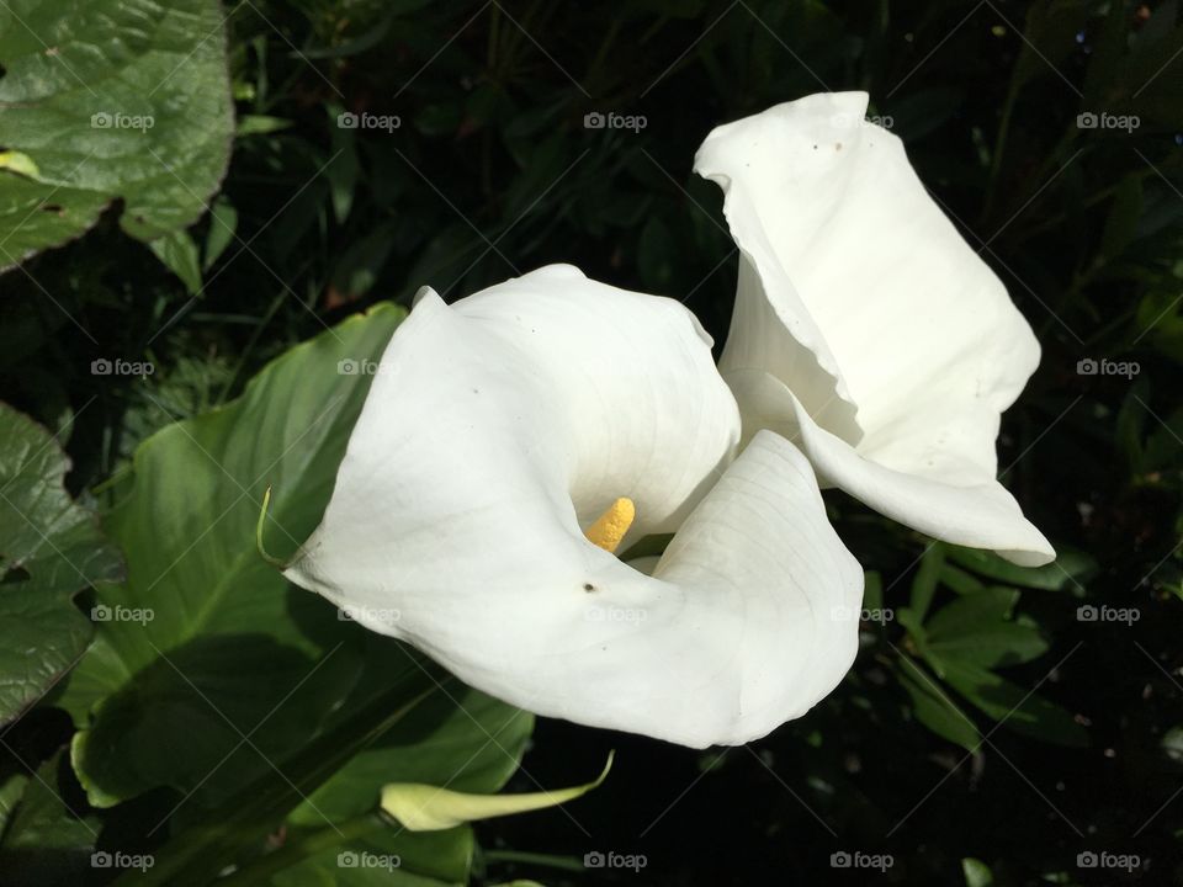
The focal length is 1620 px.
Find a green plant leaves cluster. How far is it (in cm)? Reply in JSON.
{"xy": [979, 647], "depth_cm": 59.3}
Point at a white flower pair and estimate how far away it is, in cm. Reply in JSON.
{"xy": [687, 451], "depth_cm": 45.7}
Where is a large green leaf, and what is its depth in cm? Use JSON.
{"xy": [223, 587], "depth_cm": 59.1}
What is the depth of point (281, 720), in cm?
57.9
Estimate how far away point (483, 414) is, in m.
0.38
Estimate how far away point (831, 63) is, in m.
0.64
